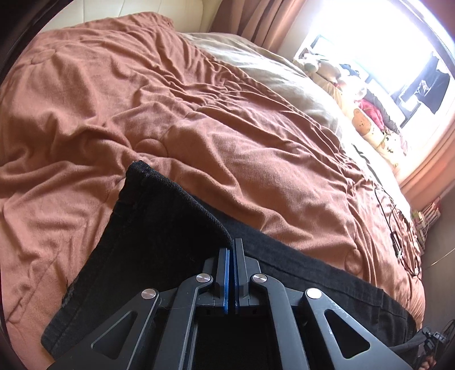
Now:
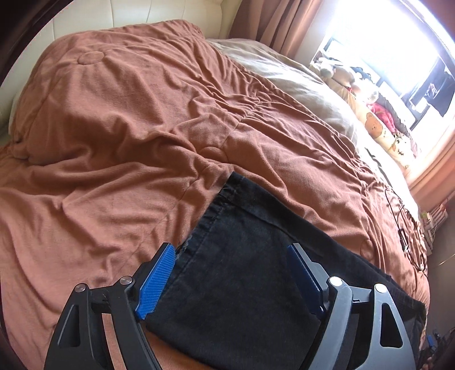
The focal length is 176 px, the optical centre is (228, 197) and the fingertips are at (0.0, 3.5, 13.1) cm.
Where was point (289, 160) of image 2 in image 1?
[249, 152]
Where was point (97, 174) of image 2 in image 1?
[30, 176]
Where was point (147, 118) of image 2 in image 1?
[81, 112]
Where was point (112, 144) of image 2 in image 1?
[46, 143]
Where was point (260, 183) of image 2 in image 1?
[200, 180]
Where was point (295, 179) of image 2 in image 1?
[255, 175]
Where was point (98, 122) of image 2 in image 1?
[33, 121]
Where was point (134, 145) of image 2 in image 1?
[64, 142]
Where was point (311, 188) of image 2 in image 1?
[277, 186]
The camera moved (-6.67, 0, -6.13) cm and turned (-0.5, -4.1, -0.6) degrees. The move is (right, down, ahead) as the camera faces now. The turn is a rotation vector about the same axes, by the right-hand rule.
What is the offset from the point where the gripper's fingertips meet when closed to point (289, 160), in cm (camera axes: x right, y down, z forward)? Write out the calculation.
Match in image 1: (249, 152)
Lens distortion: too large to triangulate
Depth: about 32.3 cm
Right of the camera: about 12.0 cm
Down from the camera: about -7.2 cm
From the fingertips = (right, down, depth) - fingertips = (12.0, -7.2, 32.3) - (0.0, 3.5, 13.1) = (12.0, -10.7, 19.2) cm
Between the fingers? no
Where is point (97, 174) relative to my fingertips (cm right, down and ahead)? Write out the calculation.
Match in image 1: (30, 176)
Lens distortion: too large to triangulate
Depth: about 19.0 cm
Right of the camera: about -17.9 cm
Down from the camera: about -3.1 cm
From the fingertips = (right, down, depth) - fingertips = (-17.9, -3.1, 19.0) - (0.0, 3.5, 13.1) = (-17.9, -6.6, 5.9) cm
Between the fingers? no
